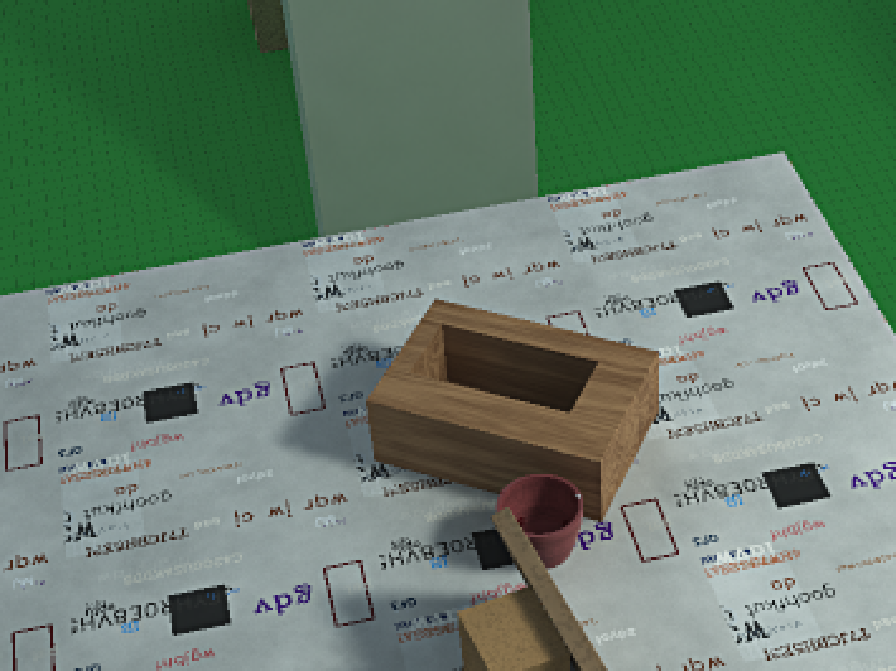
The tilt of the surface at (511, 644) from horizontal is 0°.
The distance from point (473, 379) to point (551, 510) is 12cm.
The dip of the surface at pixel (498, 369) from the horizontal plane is 90°.
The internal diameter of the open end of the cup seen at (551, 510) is 4cm.
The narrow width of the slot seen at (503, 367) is 5cm.
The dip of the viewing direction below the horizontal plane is 41°.
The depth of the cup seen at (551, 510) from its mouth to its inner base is 3cm.
